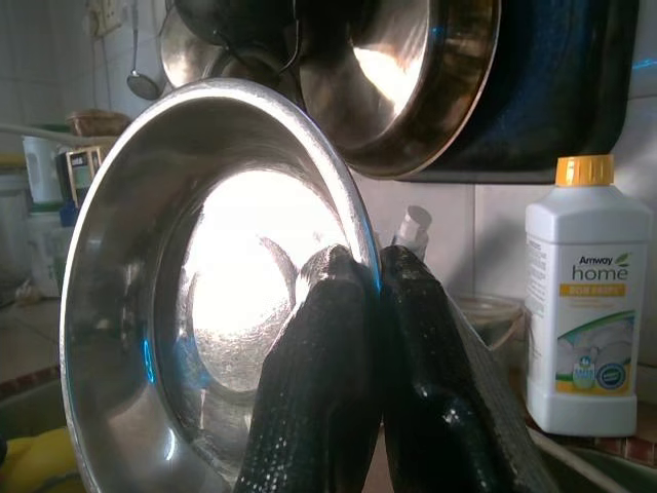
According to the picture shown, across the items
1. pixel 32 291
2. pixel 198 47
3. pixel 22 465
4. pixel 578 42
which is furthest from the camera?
pixel 32 291

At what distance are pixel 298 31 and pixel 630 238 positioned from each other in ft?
1.14

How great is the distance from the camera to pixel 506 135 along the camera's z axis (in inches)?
14.93

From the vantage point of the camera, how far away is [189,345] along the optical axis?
0.18 m

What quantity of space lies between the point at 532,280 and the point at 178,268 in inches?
11.89

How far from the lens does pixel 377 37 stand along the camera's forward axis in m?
0.40

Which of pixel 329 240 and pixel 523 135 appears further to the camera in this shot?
pixel 523 135

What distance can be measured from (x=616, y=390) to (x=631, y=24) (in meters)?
0.30

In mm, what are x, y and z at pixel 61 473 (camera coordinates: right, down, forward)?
(-291, 253, 447)

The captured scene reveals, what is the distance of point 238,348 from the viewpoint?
162mm

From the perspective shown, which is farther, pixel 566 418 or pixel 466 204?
pixel 466 204

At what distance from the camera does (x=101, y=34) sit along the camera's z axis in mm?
917

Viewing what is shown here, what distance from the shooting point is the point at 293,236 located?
0.489ft

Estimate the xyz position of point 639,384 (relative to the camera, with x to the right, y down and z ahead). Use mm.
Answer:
(283, 131, 376)

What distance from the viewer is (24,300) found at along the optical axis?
83.7 centimetres

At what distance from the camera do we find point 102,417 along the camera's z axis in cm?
16.9

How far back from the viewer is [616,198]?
0.31 meters

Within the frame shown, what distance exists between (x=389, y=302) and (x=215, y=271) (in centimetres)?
11.4

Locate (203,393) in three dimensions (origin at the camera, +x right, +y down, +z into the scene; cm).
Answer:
(-5.2, 6.4, 17.2)

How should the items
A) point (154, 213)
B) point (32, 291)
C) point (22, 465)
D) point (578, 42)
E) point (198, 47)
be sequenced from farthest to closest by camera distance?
1. point (32, 291)
2. point (198, 47)
3. point (22, 465)
4. point (578, 42)
5. point (154, 213)

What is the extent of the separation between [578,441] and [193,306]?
33.7 cm

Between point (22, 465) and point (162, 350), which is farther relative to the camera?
point (22, 465)

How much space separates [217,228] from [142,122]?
5.1cm
